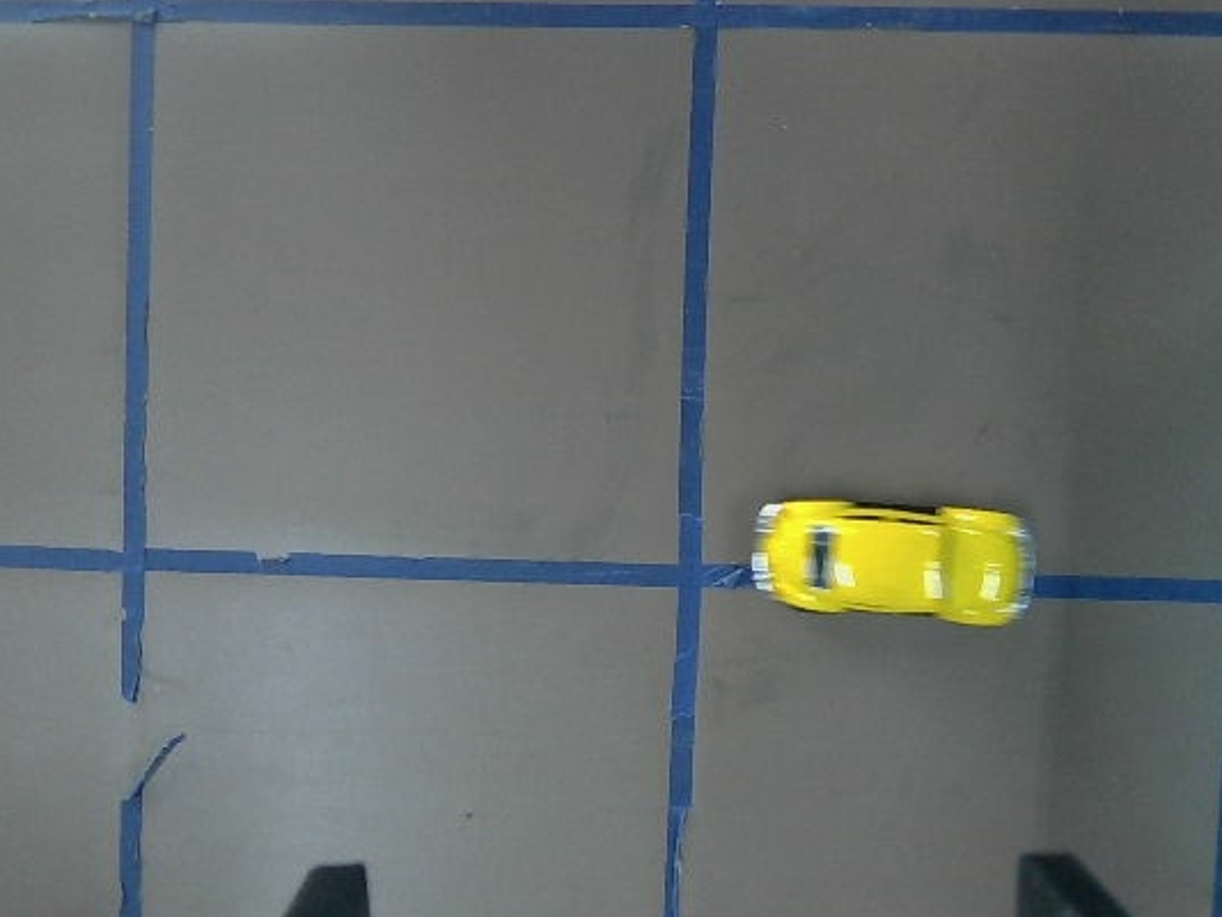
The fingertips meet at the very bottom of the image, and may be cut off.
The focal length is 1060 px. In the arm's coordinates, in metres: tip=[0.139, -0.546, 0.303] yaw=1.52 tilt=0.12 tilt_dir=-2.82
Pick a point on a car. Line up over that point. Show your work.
Car: pixel (957, 565)
Where the gripper would land: (668, 640)
Offset right in the image ≈ 0.116 m
Offset up in the image ≈ 0.033 m
Image right, in the arm's axes = (cos(yaw), sin(yaw)) = (cos(1.52), sin(1.52)) = (0.051, 0.999)
Image up, in the arm's axes = (-sin(yaw), cos(yaw)) = (-0.999, 0.051)
Move = offset right × image right + offset up × image up = 0.116 × (0.051, 0.999) + 0.033 × (-0.999, 0.051) = (-0.027, 0.118) m
Goal = tip + move = (0.139, -0.546) + (-0.027, 0.118) = (0.112, -0.428) m
Length of the move = √((-0.027)² + 0.118²) = 0.121 m
Lined up before the move (within 0.02 m)? 0.121 ≥ 0.02, so no
